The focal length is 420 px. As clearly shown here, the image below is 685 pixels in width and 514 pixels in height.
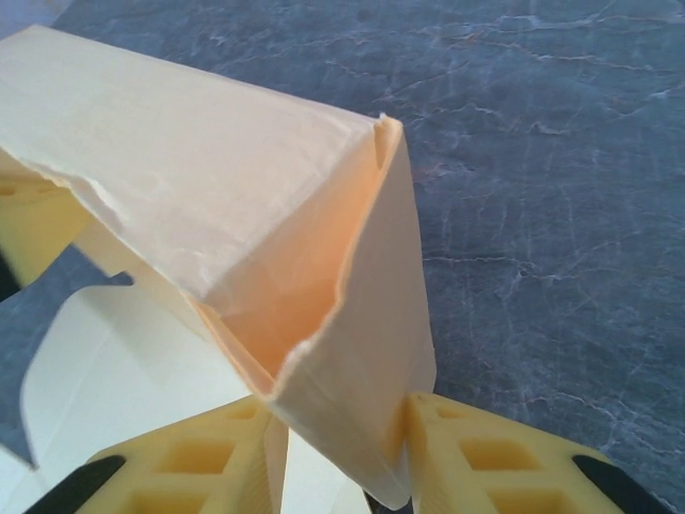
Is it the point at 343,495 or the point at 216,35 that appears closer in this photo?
the point at 343,495

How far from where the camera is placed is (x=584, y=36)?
0.643 feet

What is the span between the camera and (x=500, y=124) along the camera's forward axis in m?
0.195

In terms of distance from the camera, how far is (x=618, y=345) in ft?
0.468

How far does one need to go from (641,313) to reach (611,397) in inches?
1.23

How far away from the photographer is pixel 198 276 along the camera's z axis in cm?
7.0

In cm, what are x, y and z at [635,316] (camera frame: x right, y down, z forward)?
(10.0, 2.2, 14.4)

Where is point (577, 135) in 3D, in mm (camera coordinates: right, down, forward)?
(99, -51, 178)

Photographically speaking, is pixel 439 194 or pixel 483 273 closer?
pixel 483 273

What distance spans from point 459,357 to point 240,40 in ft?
0.905

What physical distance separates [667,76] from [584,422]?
0.145 metres

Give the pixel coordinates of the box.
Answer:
[214, 171]

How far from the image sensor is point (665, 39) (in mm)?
180

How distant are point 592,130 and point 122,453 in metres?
0.197

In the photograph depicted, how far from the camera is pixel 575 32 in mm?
199

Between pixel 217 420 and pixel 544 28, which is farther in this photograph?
pixel 544 28

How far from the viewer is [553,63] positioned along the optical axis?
0.197 meters

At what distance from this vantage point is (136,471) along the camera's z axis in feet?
0.199
